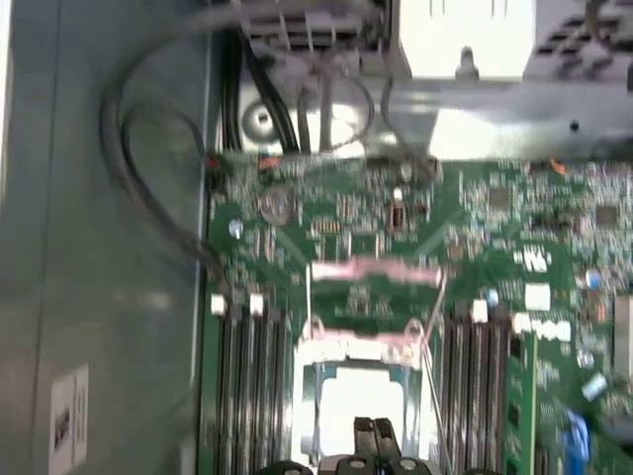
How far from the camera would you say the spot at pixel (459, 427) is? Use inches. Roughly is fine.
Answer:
9
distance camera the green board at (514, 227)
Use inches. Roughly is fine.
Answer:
9
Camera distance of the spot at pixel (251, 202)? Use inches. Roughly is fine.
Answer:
8
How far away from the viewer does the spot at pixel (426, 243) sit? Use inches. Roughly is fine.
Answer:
9
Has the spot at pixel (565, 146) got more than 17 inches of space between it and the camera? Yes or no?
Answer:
no
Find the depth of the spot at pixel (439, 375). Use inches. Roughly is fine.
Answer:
9
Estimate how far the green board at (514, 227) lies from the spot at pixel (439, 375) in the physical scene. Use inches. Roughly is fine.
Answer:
4
